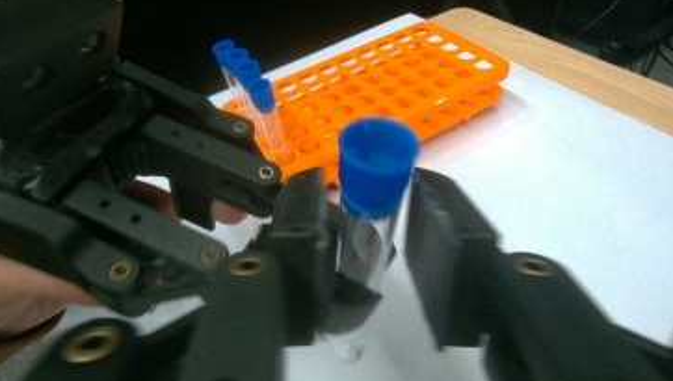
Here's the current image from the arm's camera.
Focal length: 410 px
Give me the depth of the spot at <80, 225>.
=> It's about 11.0cm away.
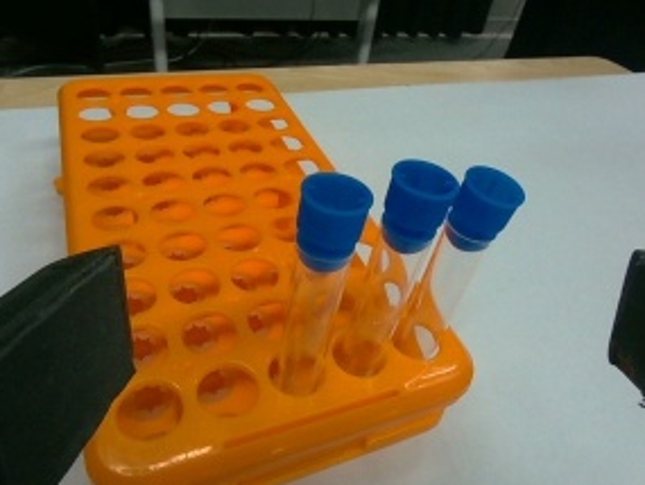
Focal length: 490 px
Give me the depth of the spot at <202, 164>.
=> It's about 23.7cm away.
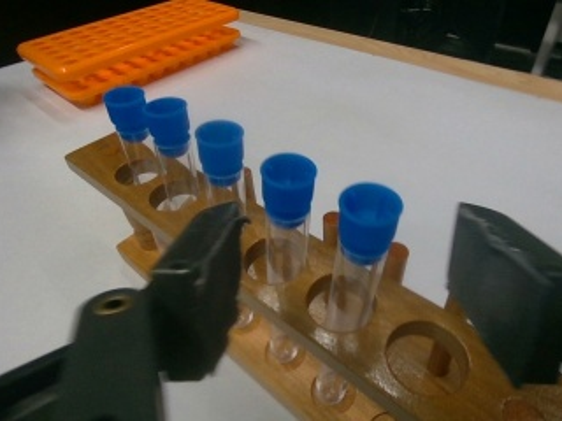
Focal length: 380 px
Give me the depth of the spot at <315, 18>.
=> It's about 158.9cm away.
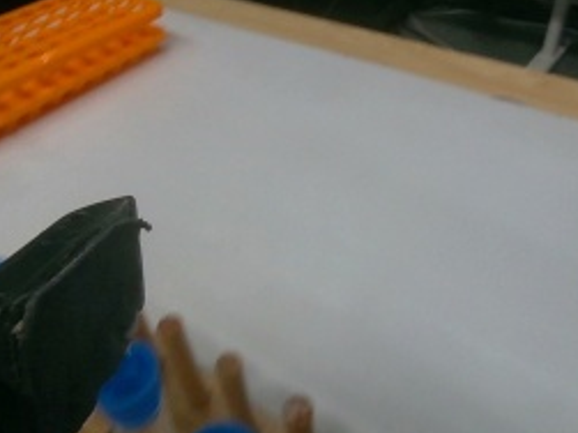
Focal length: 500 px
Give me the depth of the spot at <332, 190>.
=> It's about 34.7cm away.
